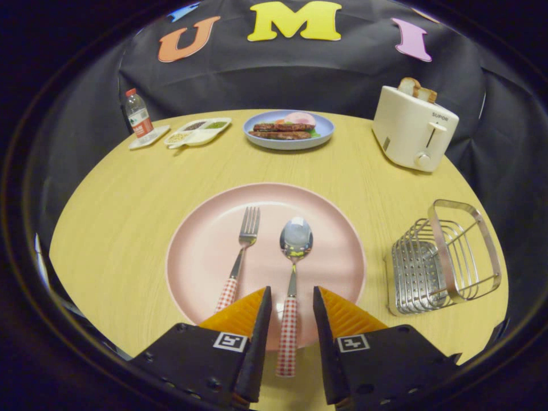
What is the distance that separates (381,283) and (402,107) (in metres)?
0.33

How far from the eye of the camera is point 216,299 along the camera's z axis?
145 millimetres

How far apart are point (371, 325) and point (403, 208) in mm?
223

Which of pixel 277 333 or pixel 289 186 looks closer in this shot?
pixel 277 333

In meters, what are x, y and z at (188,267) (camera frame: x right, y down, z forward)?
(-0.092, 0.073, 0.169)

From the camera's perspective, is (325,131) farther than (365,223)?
Yes

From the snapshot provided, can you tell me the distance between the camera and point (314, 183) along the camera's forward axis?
0.27m

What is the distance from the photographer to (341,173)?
291 mm

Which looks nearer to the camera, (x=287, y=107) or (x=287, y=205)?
(x=287, y=205)

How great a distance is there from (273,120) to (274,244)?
380 mm

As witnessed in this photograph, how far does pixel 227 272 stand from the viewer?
0.17 m

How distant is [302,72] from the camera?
1.570 ft

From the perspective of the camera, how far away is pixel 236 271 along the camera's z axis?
0.16 metres

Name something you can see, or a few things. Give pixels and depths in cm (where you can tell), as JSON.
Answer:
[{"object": "divided condiment tray", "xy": [198, 131], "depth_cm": 39.6}, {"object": "white toaster", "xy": [415, 130], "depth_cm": 22.6}, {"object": "pink plate", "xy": [198, 257], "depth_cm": 17.9}, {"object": "water bottle", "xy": [138, 117]}, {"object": "fork", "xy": [243, 245], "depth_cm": 18.9}, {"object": "wire cutlery holder", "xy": [444, 260]}]

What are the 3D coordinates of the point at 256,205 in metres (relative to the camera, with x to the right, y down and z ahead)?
(-0.022, 0.000, 0.227)

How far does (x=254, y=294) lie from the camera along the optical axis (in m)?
0.13

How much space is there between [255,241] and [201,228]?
0.222 feet

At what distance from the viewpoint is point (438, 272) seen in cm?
13.4
